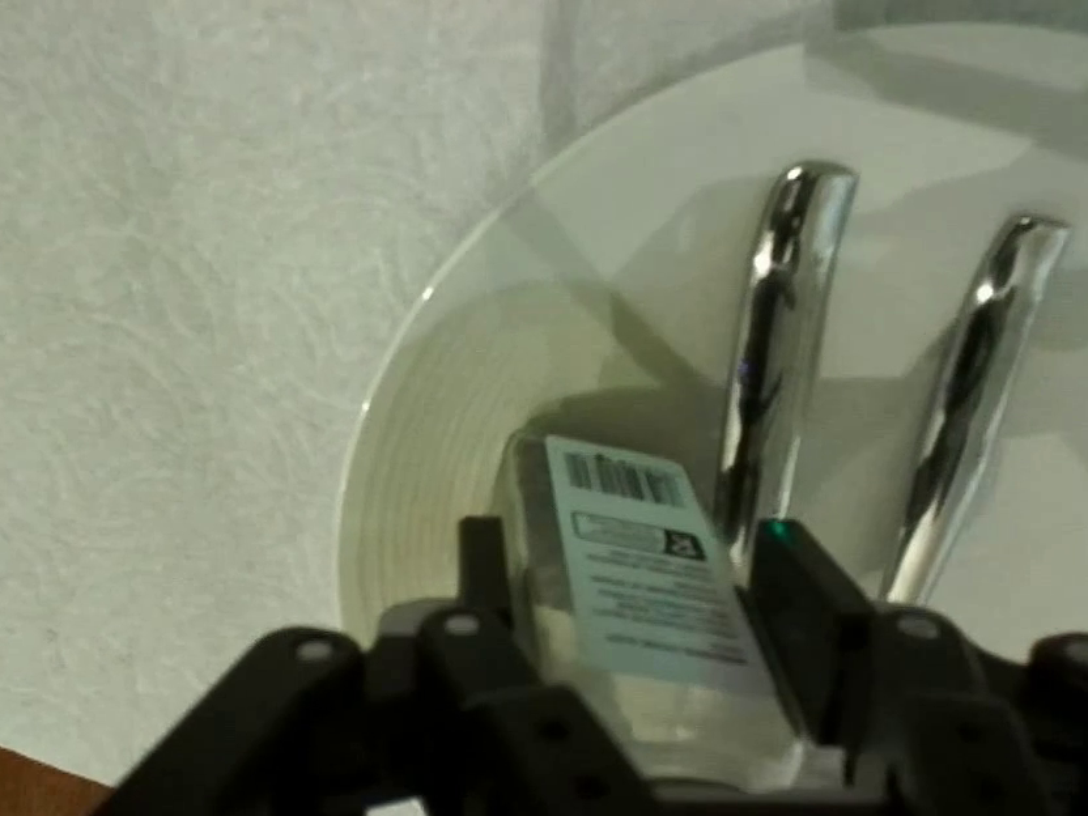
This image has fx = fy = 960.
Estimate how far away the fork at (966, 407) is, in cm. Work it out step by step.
Physical span ≈ 1.5 cm
Edges: (933, 395), (1000, 420)
Span in the image = √((1000 − 933)² + (420 − 395)²) = 72 px
Depth = focal length × physical span / span in the image = 960 × 1.5 / 72 = 20.0 cm
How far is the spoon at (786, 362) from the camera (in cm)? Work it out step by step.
Physical span ≈ 1.7 cm
Edges: (736, 352), (817, 369)
Span in the image = √((817 − 736)² + (369 − 352)²) = 83 px
Depth = focal length × physical span / span in the image = 960 × 1.7 / 83 = 19.7 cm
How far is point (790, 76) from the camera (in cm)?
17.2
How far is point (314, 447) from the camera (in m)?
0.23
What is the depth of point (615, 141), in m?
0.17
